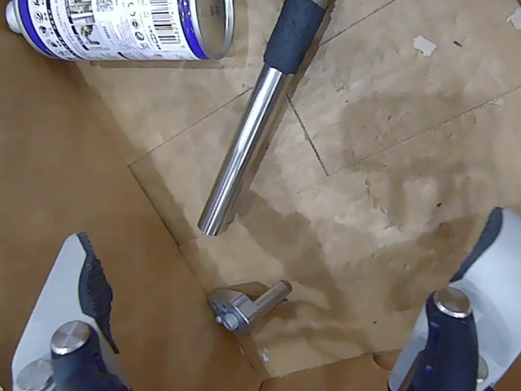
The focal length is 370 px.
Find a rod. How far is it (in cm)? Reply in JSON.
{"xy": [297, 17], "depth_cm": 16.5}
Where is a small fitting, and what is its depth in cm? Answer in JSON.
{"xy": [246, 309], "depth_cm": 22.8}
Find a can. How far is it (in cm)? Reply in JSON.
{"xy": [121, 4], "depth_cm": 15.1}
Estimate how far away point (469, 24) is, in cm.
16.1
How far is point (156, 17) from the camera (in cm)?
15.1
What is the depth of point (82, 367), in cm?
7.2
